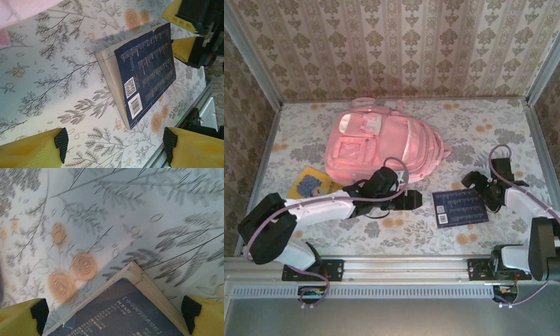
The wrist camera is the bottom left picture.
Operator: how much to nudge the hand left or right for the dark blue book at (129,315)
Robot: Right 1.0 cm
